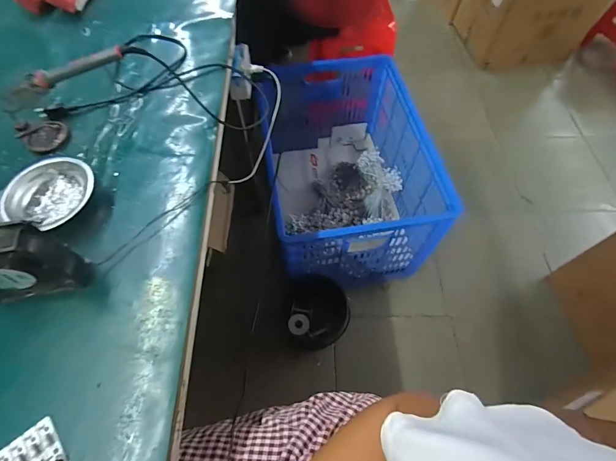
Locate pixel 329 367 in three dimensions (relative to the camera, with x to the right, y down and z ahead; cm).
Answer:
(6.4, 41.7, 104.3)

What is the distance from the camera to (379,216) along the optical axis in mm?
1207

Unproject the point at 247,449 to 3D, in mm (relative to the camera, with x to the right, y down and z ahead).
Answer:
(-80, 289, 454)

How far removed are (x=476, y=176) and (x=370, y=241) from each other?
2.113ft

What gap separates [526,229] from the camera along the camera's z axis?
122.9 cm

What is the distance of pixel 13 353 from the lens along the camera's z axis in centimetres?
43.8

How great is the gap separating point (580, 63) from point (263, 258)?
80.51 inches

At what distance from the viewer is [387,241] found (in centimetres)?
93.9

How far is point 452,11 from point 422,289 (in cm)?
152.0

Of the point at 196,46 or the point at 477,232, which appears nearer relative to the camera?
the point at 196,46

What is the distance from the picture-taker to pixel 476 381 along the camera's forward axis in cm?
104.0

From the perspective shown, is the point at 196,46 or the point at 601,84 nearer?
the point at 196,46

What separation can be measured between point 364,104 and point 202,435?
119.0cm

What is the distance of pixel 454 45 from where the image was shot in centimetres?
183.6

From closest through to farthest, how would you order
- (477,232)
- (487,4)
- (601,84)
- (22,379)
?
(22,379), (477,232), (487,4), (601,84)

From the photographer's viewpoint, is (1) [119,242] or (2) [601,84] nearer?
(1) [119,242]

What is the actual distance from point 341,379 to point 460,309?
443 millimetres

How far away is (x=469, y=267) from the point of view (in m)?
1.31

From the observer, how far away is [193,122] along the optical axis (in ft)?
1.95

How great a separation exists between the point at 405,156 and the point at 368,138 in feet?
1.08

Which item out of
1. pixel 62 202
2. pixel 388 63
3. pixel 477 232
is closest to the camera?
pixel 62 202

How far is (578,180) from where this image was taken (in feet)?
4.71

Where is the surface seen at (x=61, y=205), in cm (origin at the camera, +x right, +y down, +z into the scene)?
(-37.8, -3.8, 52.7)
